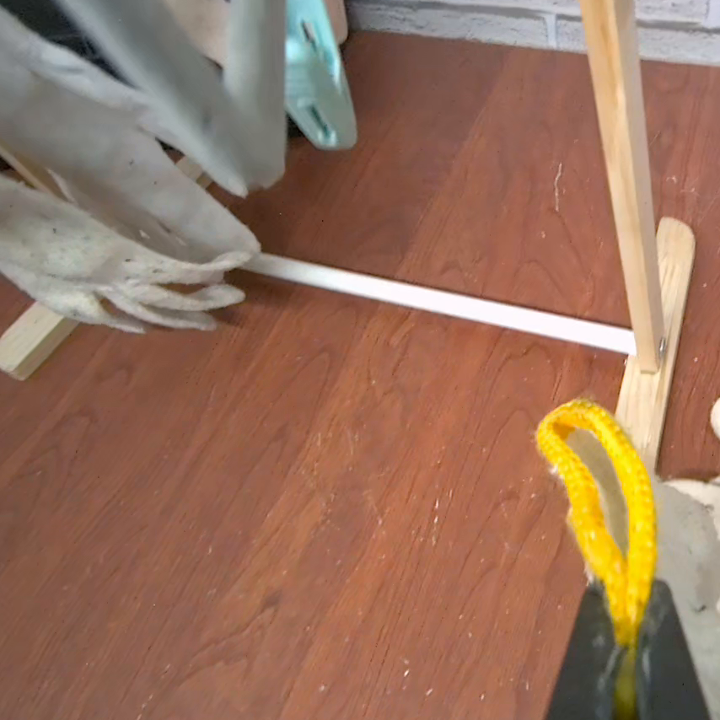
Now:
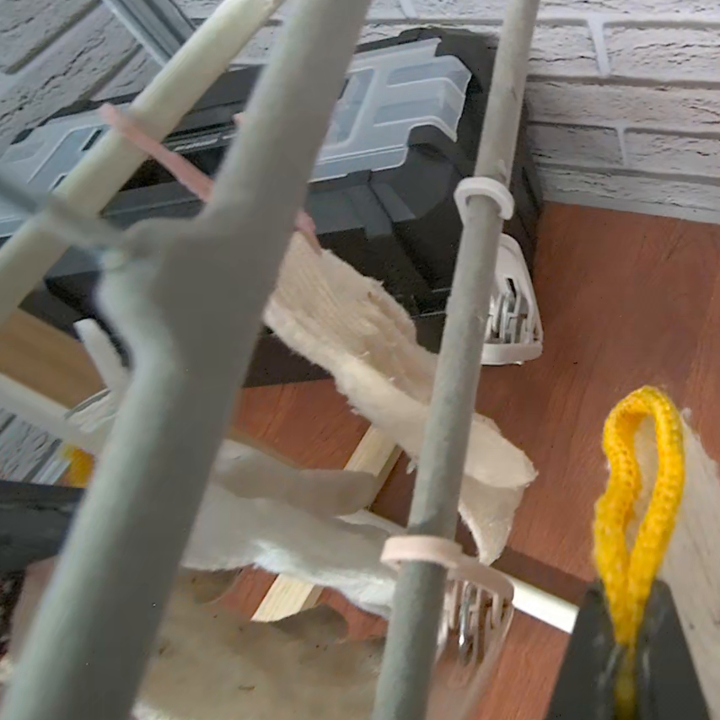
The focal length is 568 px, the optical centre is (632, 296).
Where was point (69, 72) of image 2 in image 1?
out of view
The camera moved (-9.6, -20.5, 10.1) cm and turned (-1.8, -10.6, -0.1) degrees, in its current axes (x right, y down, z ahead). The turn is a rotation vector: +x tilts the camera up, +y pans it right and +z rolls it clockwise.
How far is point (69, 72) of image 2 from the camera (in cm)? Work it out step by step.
In image 1: out of view, so can't triangulate
Estimated depth ~ 53.2 cm
